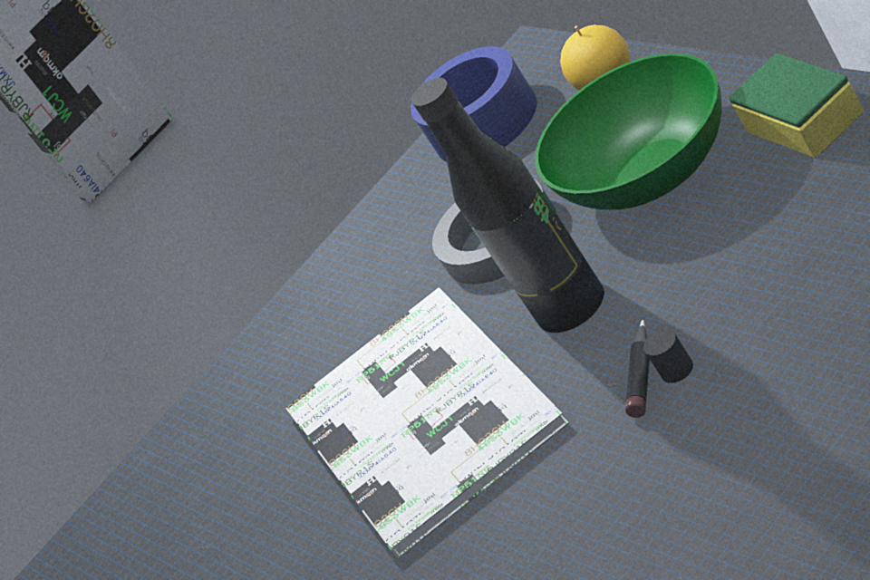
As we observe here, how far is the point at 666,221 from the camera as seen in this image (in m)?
1.72

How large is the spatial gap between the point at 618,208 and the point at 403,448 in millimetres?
262

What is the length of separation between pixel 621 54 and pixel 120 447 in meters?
1.65

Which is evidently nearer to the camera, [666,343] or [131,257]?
[666,343]

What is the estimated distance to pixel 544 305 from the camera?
1672 millimetres

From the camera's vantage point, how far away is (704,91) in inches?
69.77

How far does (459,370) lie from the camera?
1.70 meters

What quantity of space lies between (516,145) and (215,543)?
0.46m

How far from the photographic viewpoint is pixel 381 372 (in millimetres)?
1753

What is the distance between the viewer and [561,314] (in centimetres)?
167.6

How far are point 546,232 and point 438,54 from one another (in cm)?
209.2

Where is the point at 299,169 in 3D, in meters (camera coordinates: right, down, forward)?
(-0.230, -0.206, 3.659)

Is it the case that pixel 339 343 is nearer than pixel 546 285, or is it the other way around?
pixel 546 285

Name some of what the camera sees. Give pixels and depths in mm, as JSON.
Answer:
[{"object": "marker", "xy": [637, 376], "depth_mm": 1581}, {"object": "cap", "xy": [668, 356], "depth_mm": 1562}]

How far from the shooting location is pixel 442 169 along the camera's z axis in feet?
6.40

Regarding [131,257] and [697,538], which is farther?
[131,257]

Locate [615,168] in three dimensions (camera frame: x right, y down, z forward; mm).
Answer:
(152, -102, 1804)

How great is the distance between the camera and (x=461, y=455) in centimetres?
162.4
